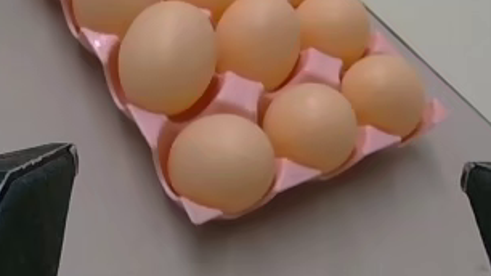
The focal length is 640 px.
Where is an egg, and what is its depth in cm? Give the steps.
Location: (220, 158)
Endpoints: (174, 142), (271, 181)
Size in pixels = sqrt((271 - 174)^2 + (181 - 142)^2) = 105 px
Physical size ≈ 4.2 cm
Distance = focal length * physical size / size in pixels = 640 * 4.2 / 105 = 25.6 cm
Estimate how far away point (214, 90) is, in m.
0.28
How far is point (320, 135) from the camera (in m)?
0.26
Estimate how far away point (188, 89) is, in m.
0.26
